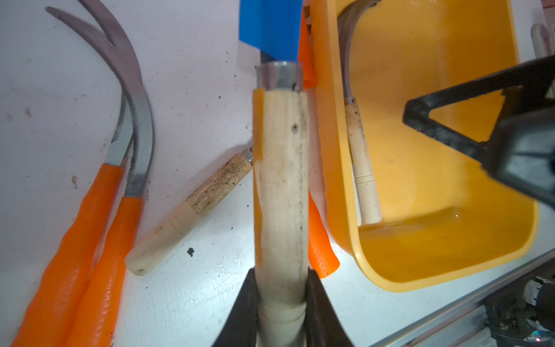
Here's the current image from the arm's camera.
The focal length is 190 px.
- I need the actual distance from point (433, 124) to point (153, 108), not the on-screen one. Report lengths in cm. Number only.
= 23
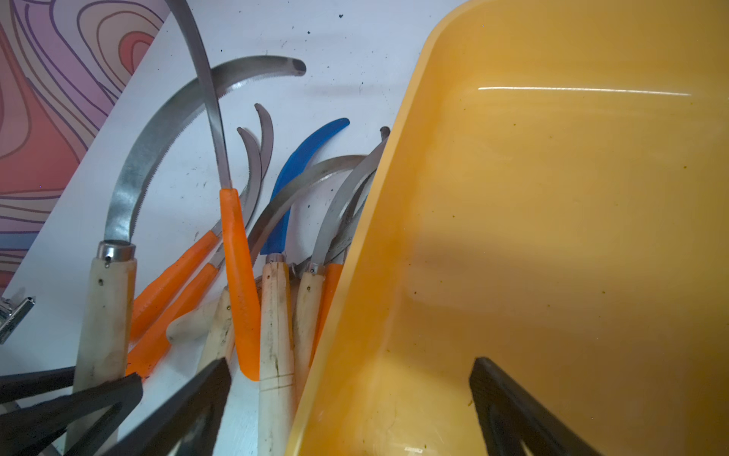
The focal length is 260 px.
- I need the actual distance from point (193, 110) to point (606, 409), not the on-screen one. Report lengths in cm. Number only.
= 29
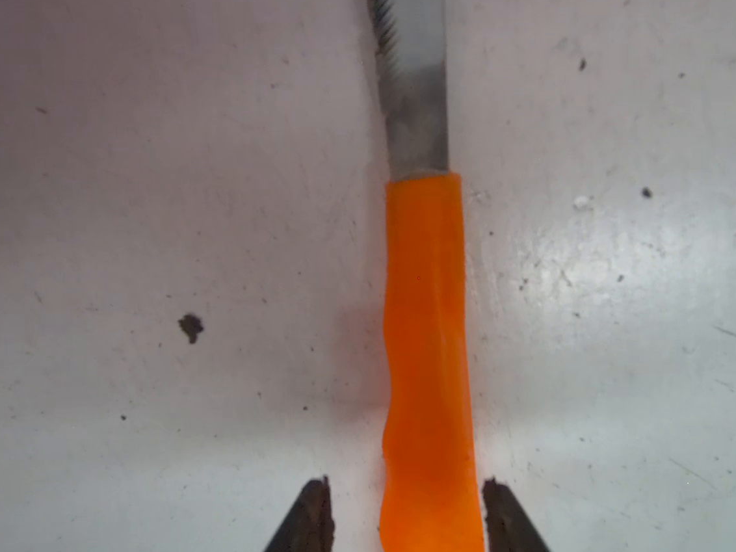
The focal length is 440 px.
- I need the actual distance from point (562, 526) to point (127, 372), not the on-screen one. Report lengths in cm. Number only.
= 13
